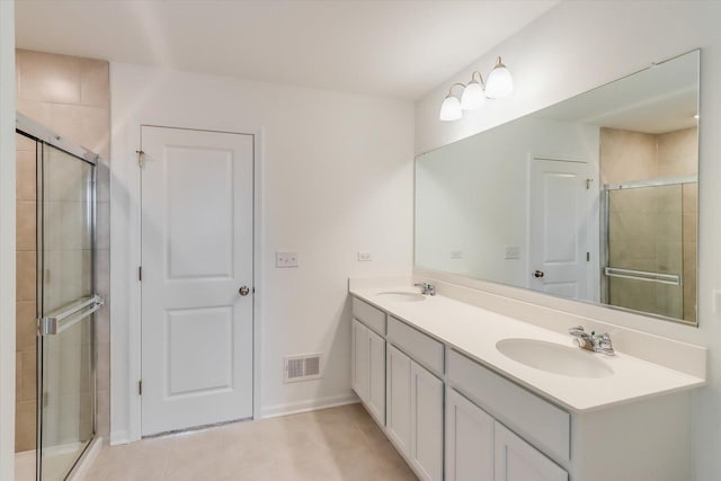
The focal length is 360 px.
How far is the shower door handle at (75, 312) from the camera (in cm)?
186.0
